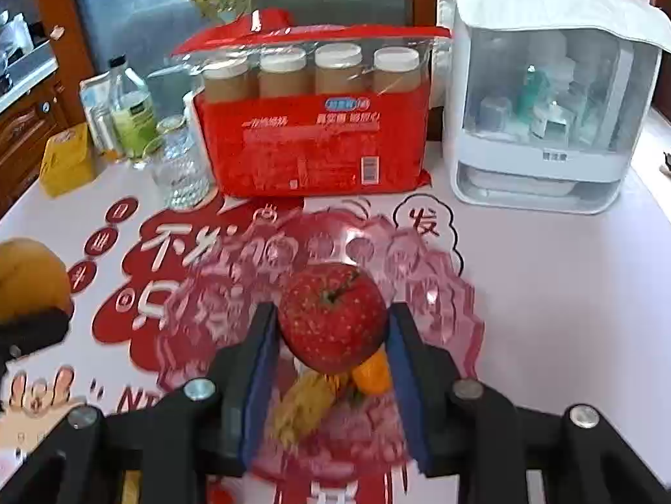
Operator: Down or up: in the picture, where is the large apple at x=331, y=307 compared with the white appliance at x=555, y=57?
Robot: down
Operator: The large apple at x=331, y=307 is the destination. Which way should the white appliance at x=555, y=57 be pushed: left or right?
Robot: left
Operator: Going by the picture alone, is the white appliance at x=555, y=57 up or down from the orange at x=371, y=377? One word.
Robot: up
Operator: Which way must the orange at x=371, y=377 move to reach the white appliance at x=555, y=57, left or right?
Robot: right
